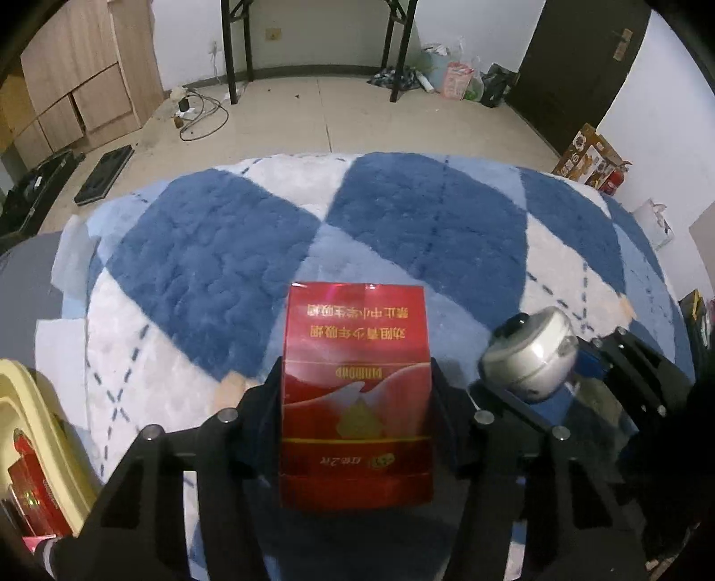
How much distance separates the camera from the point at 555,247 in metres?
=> 0.166
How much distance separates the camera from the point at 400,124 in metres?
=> 1.106
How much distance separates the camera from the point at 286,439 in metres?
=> 0.087
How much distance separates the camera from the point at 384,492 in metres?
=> 0.081
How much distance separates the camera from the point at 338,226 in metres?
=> 0.150
